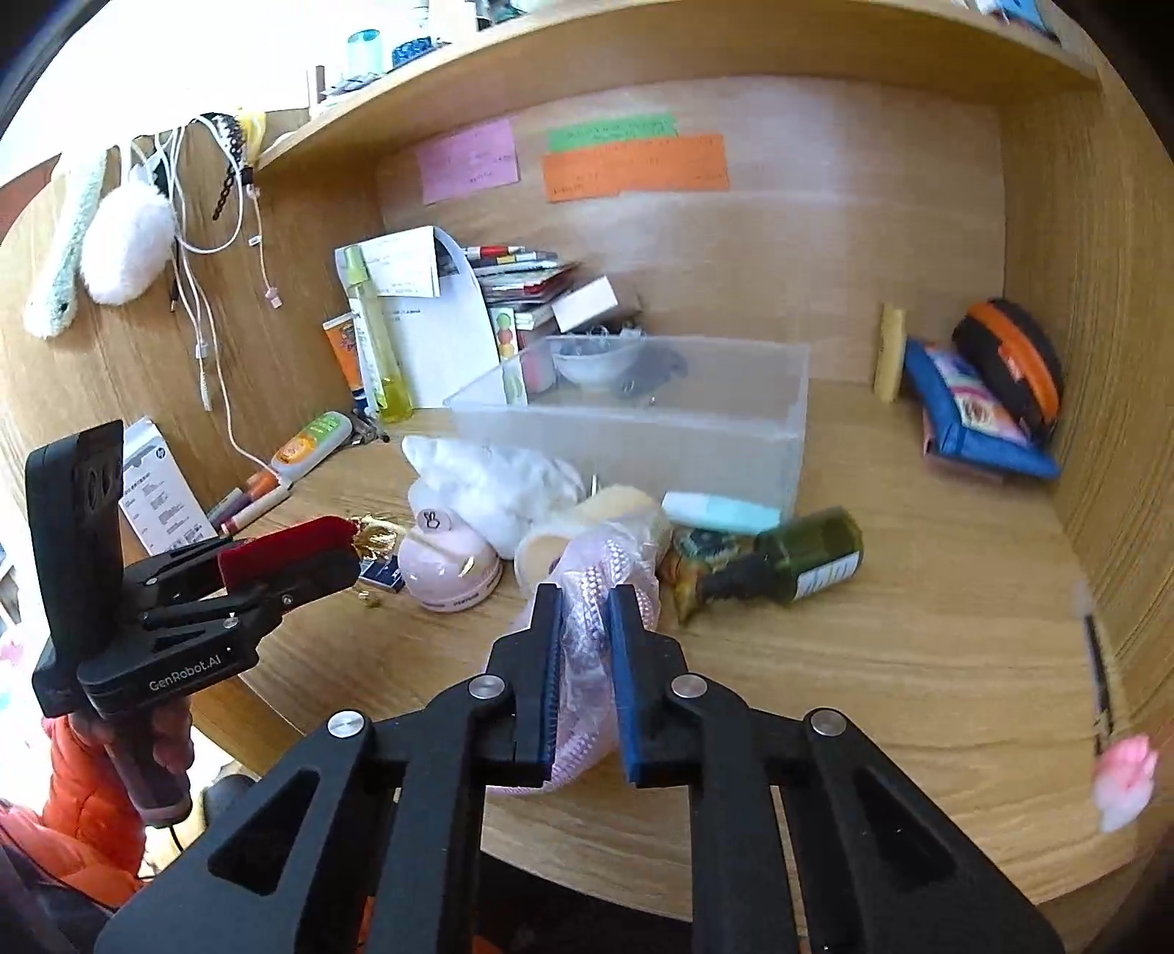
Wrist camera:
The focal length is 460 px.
farther one between the green bottle and the pink round case:
the pink round case
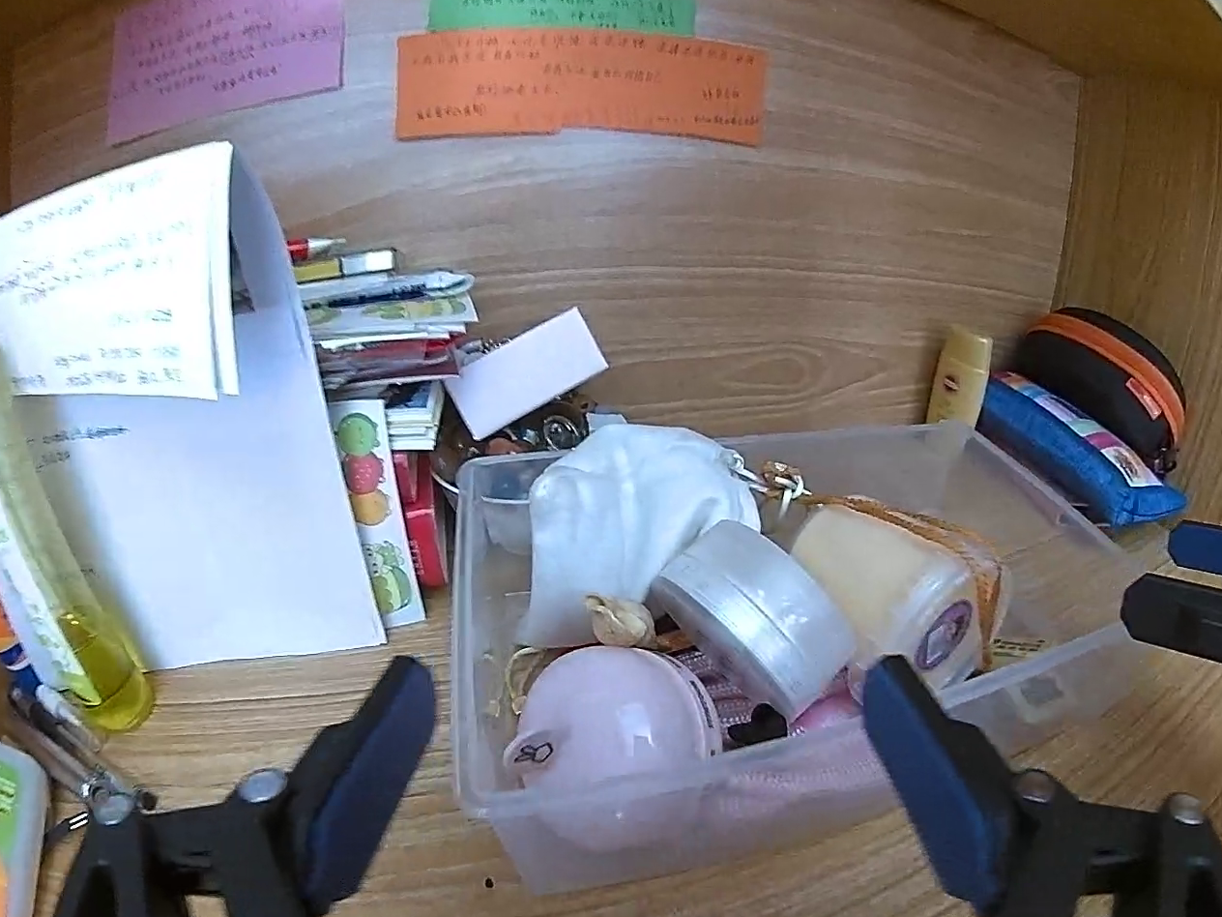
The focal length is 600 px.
farther one between the white cloth and the silver tin:
the white cloth
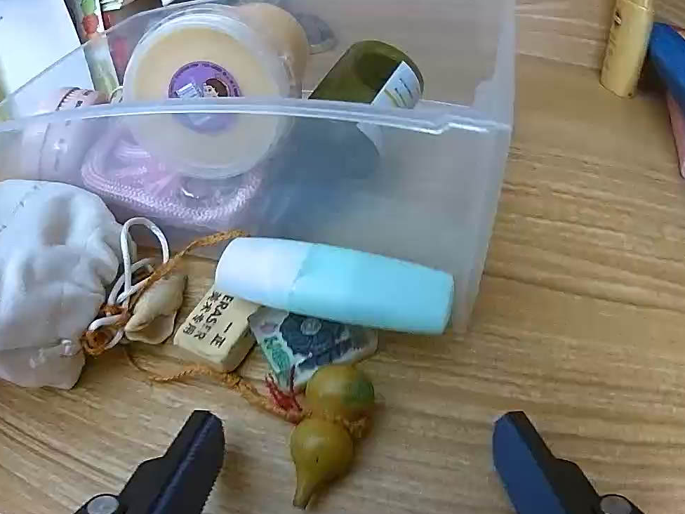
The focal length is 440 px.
farther one between the yellow tube seen at (630,31) and the eraser:
the yellow tube
